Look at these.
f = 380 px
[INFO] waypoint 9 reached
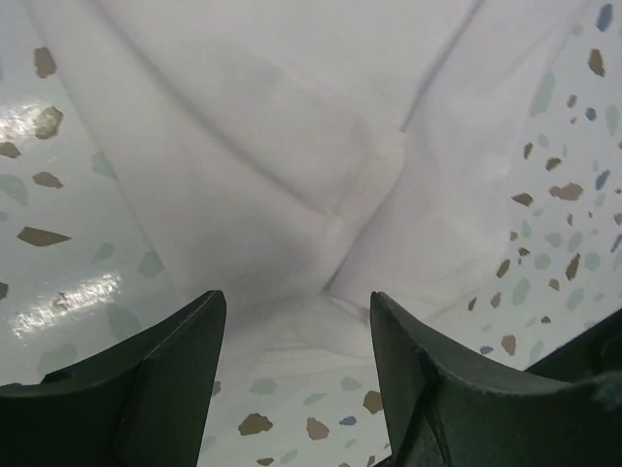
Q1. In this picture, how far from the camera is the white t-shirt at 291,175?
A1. approximately 7.5 inches

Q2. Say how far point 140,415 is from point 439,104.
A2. approximately 7.9 inches

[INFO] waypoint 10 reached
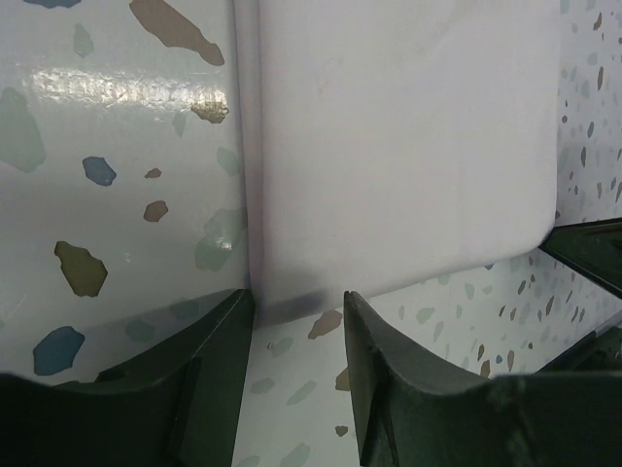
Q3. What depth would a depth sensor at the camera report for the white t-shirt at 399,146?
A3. approximately 6.6 inches

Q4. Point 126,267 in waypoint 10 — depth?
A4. approximately 4.9 inches

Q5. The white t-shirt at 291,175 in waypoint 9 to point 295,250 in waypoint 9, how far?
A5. approximately 1.5 inches

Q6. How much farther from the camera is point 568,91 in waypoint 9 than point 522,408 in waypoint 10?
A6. 8.0 inches

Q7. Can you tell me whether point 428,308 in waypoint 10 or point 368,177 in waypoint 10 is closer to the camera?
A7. point 368,177 in waypoint 10

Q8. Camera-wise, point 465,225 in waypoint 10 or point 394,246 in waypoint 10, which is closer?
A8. point 394,246 in waypoint 10

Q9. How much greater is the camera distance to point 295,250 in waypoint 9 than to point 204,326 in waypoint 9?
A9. approximately 3.2 inches

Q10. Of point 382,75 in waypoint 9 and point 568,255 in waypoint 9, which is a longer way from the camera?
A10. point 568,255 in waypoint 9

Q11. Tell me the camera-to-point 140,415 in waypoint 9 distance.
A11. approximately 3.0 inches

